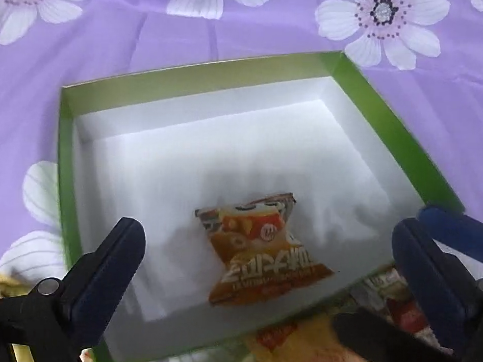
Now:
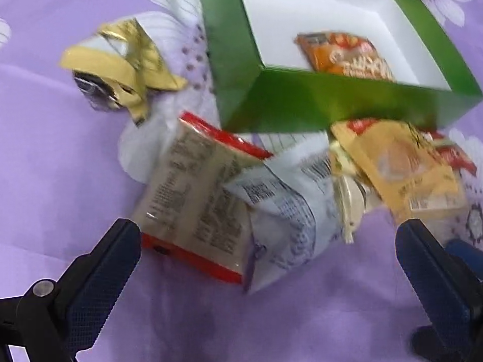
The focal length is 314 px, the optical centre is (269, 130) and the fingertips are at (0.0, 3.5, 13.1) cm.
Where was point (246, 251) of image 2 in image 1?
out of view
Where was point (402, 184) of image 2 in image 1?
out of view
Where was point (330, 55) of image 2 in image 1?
[229, 244]
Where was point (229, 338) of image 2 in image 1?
out of view
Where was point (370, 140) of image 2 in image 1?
[284, 359]
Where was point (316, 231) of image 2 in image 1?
out of view
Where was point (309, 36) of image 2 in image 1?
[204, 218]
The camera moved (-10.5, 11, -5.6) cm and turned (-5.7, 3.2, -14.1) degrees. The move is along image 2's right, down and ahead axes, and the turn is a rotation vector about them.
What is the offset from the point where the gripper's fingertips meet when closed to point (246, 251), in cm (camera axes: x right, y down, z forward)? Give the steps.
Same point in image 1: out of view, so can't triangulate
Estimated depth ≈ 16.8 cm
Right of the camera ≈ -1.3 cm
Down from the camera ≈ 6.8 cm
Offset = (right, down, depth) − fingertips = (-1.3, 6.8, 16.8) − (0.0, 3.5, 13.1) = (-1.3, 3.3, 3.7) cm
If I closed now, would that point be between the fingertips? no
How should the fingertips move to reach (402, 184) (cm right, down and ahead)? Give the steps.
Same point in image 1: out of view, so can't triangulate
Estimated depth ≈ 19.1 cm
Right of the camera ≈ 8.7 cm
Down from the camera ≈ 3.5 cm
Offset = (right, down, depth) − fingertips = (8.7, 3.5, 19.1) − (0.0, 3.5, 13.1) = (8.7, 0.0, 6.0) cm
If I closed now, would that point be between the fingertips? no
